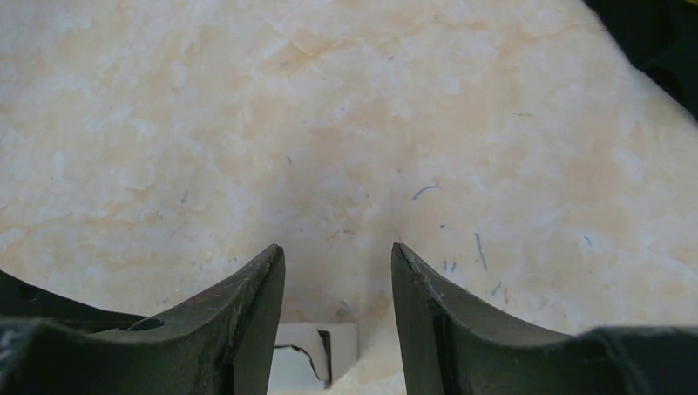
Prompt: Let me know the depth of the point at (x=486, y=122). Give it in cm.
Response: 27 cm.

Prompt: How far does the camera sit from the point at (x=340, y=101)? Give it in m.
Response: 0.29 m.

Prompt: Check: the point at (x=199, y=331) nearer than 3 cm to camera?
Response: No.

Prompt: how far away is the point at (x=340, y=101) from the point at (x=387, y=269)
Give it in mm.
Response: 131 mm.

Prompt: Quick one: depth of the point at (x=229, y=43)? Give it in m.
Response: 0.32 m.

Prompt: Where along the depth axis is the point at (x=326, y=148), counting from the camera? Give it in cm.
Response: 29 cm.

